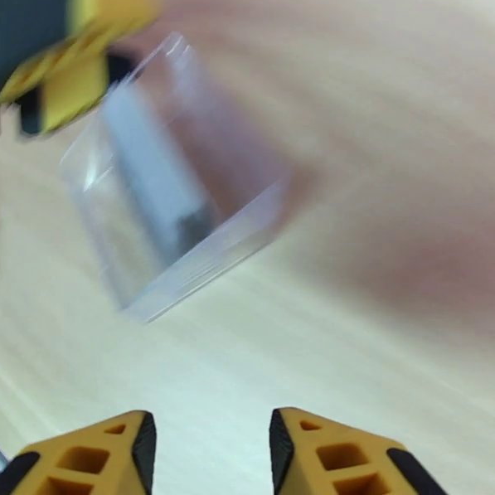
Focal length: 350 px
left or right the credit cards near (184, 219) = left
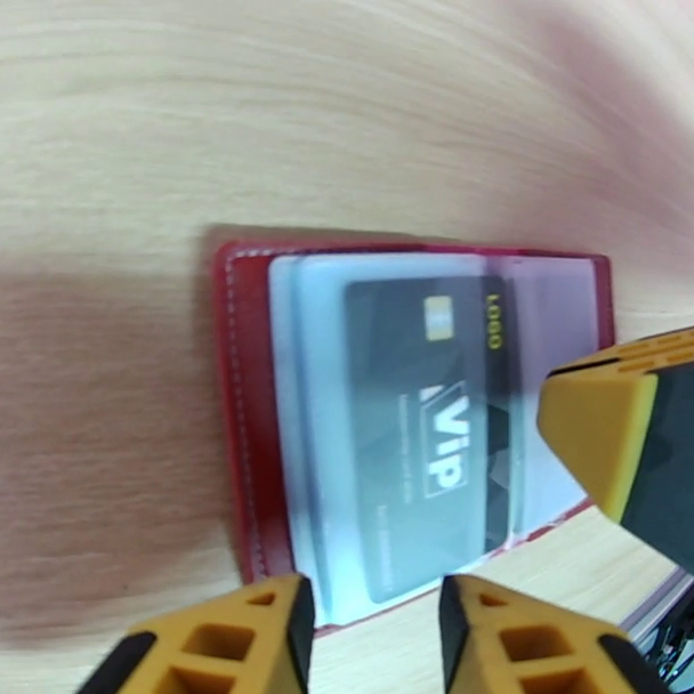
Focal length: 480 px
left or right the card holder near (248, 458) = left
